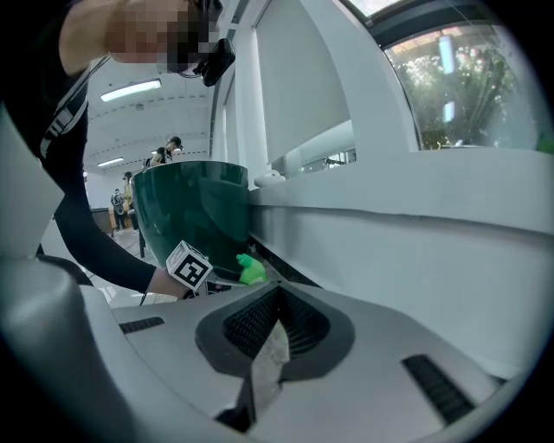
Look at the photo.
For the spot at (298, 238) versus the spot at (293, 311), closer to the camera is the spot at (293, 311).
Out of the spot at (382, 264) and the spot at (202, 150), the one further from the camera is the spot at (202, 150).
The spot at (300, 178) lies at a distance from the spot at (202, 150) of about 5.190 m.
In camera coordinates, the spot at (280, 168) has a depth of 1.064 m.
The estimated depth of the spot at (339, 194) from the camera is 0.261 m.
